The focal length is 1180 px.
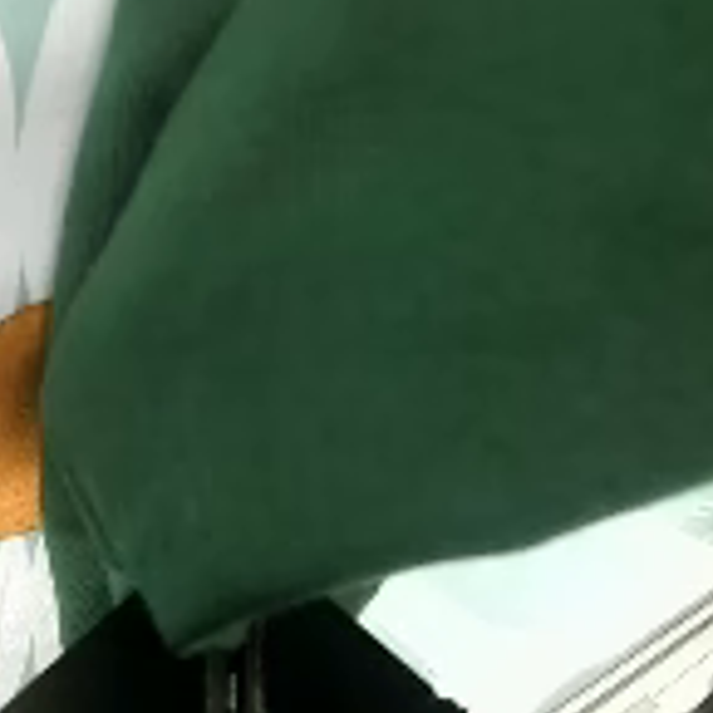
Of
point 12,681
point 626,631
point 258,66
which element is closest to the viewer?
point 258,66

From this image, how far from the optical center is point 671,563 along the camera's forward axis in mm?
415

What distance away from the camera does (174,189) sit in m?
0.130

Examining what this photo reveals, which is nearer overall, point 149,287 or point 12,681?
point 149,287

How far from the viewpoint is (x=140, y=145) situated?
140 millimetres

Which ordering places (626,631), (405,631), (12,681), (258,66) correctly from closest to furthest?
(258,66) → (12,681) → (405,631) → (626,631)

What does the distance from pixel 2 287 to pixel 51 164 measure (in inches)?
0.62

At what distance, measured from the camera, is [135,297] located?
0.424 feet

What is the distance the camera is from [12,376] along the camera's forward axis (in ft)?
0.477

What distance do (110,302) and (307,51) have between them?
35mm

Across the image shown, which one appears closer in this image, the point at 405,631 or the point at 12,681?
the point at 12,681

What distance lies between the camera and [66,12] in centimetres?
12.6

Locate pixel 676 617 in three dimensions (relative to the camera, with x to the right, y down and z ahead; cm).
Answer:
(12.2, 10.0, 46.2)

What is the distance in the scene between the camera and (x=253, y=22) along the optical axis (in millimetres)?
129

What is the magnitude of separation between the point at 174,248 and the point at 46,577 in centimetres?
6.6

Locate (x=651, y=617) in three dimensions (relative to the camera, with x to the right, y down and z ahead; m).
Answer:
(0.106, 0.094, 0.434)

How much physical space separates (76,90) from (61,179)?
1.1 cm

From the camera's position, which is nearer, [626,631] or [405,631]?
[405,631]

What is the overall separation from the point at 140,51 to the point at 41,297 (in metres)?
0.032

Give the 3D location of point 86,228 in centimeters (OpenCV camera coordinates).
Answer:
(-3.3, -1.6, 14.1)

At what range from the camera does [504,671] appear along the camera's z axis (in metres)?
0.346

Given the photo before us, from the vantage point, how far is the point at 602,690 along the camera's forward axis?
0.441 meters
